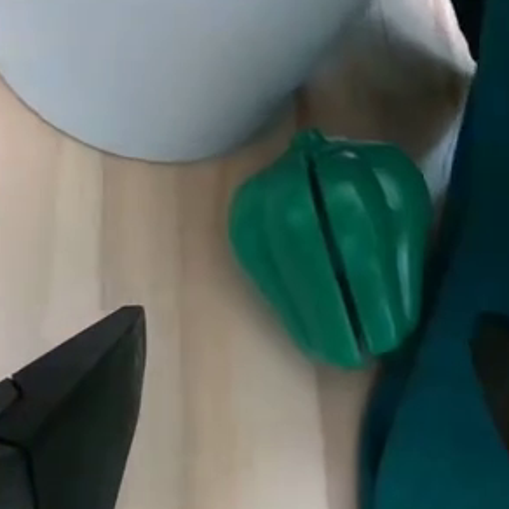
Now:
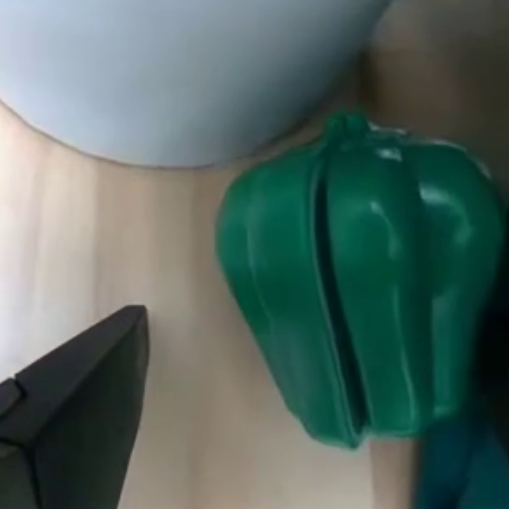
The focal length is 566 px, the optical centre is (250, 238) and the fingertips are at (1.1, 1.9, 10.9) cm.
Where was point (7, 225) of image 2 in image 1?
[27, 211]
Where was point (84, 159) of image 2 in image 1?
[91, 151]
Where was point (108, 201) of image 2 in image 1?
[110, 190]
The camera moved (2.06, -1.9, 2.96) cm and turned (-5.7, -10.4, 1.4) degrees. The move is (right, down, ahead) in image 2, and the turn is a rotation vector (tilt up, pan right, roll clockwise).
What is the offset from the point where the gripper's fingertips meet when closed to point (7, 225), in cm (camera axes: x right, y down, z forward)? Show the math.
Same point in image 1: (27, 211)
Lens distortion: small
With the camera's turn undone = (27, 211) rotated by (5.7, 10.4, -1.4) degrees = (136, 161)
Parallax in x = 136 − 7 = 129 px
Pixels from centre = 136 − 250 = -114 px
Depth = (focal length × move right − pixels from centre × move ahead) / parallax = (566 × 2.06 − (-114) × 2.96) / 129 = (1165.96 − (-337.44)) / 129 = 1503.4 / 129 = 11.7 cm
Right of the camera = (x − centre x) × depth / focal length = (7 − 250) × 11.7 / 566 = -5.0 cm
Down from the camera = (y − centre y) × depth / focal length = (225 − 238) × 11.7 / 566 = -0.3 cm
From the fingertips = (right, down, depth) − fingertips = (-5.0, -0.3, 11.7) − (1.1, 1.9, 10.9) = (-6.1, -2.2, 0.8) cm
Is that point where the fingertips would close? no
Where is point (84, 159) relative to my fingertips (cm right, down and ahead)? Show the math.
Same point in image 1: (91, 151)
Lens distortion: small
With the camera's turn undone = (91, 151) rotated by (5.7, 10.4, -1.4) degrees = (193, 99)
Parallax in x = 193 − 84 = 109 px
Pixels from centre = 193 − 250 = -57 px
Depth = (focal length × move right − pixels from centre × move ahead) / parallax = (566 × 2.06 − (-57) × 2.96) / 109 = (1165.96 − (-168.72)) / 109 = 1334.68 / 109 = 12.2 cm
Right of the camera = (x − centre x) × depth / focal length = (84 − 250) × 12.2 / 566 = -3.6 cm
Down from the camera = (y − centre y) × depth / focal length = (159 − 238) × 12.2 / 566 = -1.7 cm
From the fingertips = (right, down, depth) − fingertips = (-3.6, -1.7, 12.2) − (1.1, 1.9, 10.9) = (-4.7, -3.6, 1.3) cm
Is that point where the fingertips would close? no
